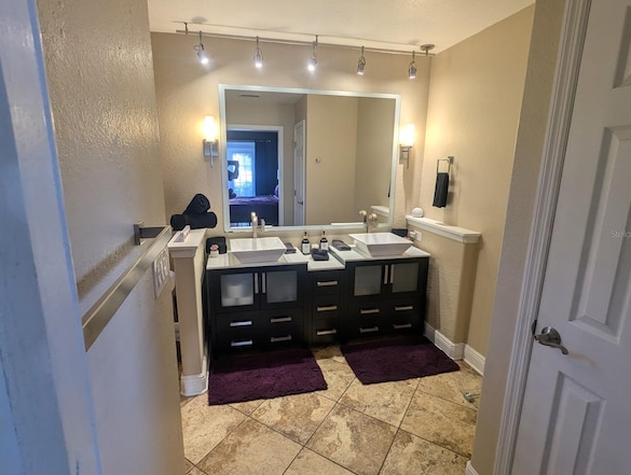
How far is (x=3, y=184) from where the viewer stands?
28cm

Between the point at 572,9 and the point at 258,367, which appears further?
the point at 258,367

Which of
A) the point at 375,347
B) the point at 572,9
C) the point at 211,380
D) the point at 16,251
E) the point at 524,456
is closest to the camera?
the point at 16,251

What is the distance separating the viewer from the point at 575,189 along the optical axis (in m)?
1.04

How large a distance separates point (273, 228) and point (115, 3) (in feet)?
7.77

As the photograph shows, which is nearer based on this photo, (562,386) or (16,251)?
(16,251)

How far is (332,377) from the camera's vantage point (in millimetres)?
2432

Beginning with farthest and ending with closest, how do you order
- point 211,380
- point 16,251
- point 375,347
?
point 375,347
point 211,380
point 16,251

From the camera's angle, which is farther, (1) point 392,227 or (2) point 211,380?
(1) point 392,227

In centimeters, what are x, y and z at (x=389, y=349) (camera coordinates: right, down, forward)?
(64, 97, 278)

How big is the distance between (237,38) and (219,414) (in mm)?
2816

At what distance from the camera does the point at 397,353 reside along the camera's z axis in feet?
8.94

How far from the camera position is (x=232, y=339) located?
2.58 metres

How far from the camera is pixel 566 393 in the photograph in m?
1.11

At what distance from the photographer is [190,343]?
7.14ft

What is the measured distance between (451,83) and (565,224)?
212 cm

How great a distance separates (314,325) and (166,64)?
2.46 m

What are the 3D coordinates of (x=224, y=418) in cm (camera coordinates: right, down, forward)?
(-58, 116, 203)

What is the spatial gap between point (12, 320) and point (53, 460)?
0.53ft

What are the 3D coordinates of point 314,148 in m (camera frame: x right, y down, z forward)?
(-0.01, -0.85, 3.01)

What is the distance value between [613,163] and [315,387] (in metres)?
2.07

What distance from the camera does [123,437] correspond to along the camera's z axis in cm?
65

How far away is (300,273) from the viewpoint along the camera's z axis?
8.67 feet
